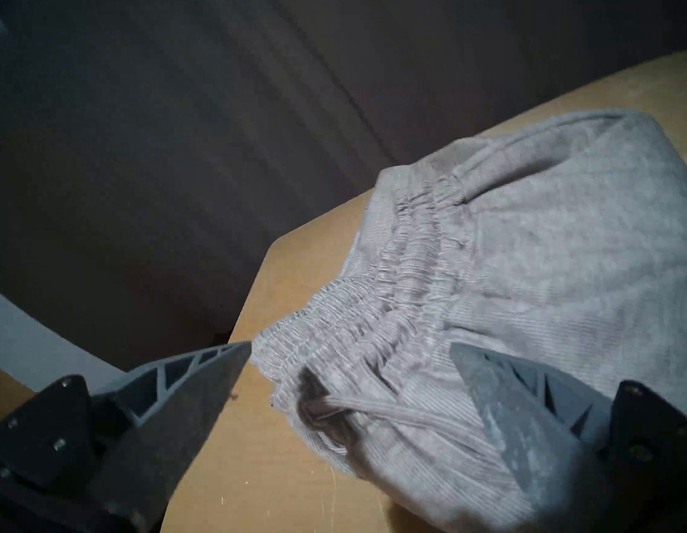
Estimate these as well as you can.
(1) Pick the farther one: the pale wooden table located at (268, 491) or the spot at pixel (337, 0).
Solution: I think the spot at pixel (337, 0).
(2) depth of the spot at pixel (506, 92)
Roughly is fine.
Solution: That's 26 in.
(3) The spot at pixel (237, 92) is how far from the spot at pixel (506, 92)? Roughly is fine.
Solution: About 28 in apart.
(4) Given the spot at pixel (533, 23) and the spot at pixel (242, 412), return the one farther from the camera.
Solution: The spot at pixel (533, 23), I'd say.
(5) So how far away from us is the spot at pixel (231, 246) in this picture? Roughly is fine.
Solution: It's 50 in away.
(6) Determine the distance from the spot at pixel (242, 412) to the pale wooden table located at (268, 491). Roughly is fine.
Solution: ~4 in
